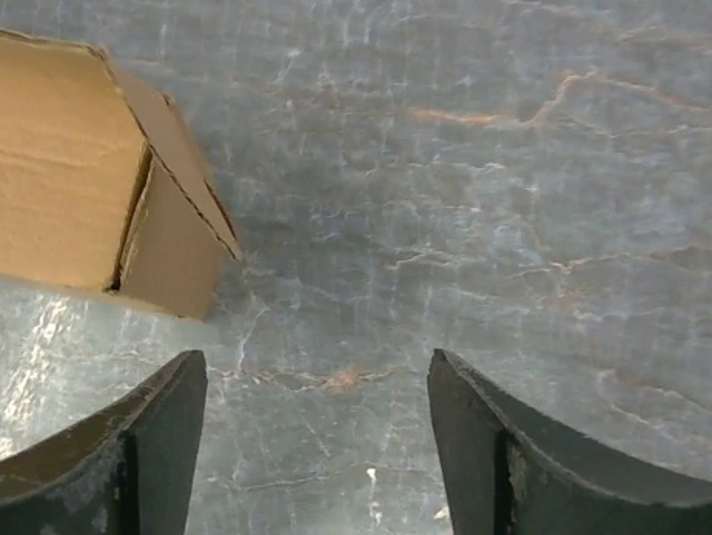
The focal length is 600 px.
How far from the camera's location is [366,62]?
1.243 feet

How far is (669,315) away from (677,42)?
179mm

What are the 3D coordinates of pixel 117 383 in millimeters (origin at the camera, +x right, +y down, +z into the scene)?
(-136, 66, 335)

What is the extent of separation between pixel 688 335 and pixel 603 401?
0.07 metres

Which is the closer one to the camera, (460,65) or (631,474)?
(631,474)

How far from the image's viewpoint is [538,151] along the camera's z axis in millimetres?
384

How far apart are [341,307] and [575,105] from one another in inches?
7.76

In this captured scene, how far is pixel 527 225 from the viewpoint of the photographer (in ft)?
1.24

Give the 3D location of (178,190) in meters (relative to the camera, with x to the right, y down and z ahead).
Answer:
(-0.060, -0.026, 0.202)

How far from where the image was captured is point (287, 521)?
0.34 meters

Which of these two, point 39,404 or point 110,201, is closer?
point 110,201

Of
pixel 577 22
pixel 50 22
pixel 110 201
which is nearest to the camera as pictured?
pixel 110 201

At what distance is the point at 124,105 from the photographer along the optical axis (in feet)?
0.57

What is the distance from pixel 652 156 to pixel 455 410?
0.34m

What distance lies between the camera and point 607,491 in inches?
2.68

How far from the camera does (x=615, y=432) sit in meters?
0.37

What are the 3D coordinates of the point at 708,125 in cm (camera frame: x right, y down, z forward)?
(22.6, -9.1, 40.0)

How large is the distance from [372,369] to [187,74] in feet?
0.69

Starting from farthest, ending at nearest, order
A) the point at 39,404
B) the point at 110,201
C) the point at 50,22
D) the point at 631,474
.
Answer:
the point at 50,22 → the point at 39,404 → the point at 110,201 → the point at 631,474

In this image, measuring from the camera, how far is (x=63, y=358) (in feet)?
1.09

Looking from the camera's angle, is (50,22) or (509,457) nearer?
(509,457)

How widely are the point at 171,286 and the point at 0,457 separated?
0.19 m

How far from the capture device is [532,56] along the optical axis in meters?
0.39
